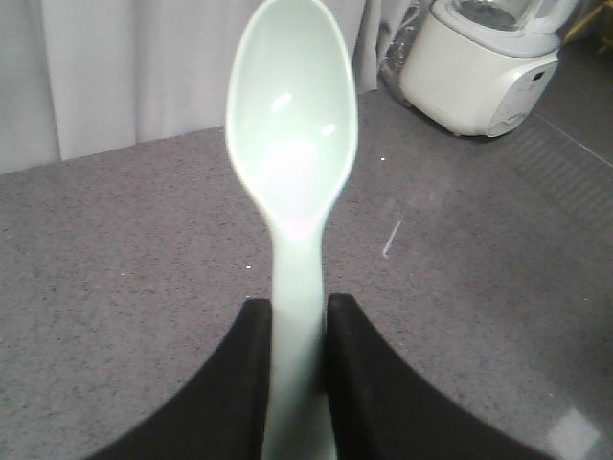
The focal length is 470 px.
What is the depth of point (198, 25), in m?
0.598
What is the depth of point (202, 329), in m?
0.473
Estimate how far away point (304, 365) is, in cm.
11.2
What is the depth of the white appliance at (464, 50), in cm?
77.1
